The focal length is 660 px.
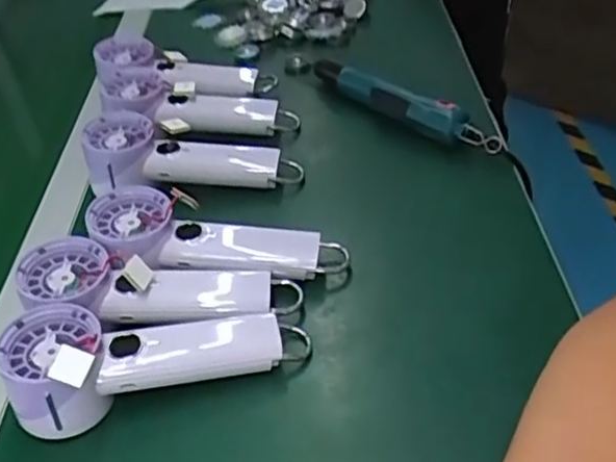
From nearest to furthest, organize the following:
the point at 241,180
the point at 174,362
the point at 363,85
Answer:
the point at 174,362
the point at 241,180
the point at 363,85

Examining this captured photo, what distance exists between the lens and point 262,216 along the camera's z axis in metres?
0.625

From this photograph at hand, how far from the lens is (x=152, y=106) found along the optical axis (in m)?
0.671

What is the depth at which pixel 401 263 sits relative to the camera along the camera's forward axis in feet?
1.697

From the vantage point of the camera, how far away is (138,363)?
16.30 inches

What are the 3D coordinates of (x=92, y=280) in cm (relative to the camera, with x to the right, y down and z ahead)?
(-15.2, 3.5, 46.3)

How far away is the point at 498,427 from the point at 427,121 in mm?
298

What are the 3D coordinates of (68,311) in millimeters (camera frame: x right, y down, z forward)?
(-156, 53, 430)

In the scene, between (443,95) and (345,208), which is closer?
(345,208)

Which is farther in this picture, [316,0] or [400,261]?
[316,0]

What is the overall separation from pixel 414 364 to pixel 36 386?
24.5cm

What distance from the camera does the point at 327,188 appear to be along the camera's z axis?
2.007 ft

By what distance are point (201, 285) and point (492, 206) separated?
0.803 feet

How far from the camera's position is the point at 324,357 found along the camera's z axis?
1.505 ft

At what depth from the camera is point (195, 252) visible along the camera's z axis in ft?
1.634

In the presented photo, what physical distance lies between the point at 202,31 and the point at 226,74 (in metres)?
0.179

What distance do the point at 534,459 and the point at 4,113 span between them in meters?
1.428

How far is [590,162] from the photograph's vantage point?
1.865 metres

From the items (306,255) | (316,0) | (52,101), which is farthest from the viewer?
(52,101)

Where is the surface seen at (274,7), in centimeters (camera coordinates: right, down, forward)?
(-4.4, -29.0, 85.7)

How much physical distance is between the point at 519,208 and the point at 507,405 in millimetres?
178

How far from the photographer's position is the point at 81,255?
0.480 meters
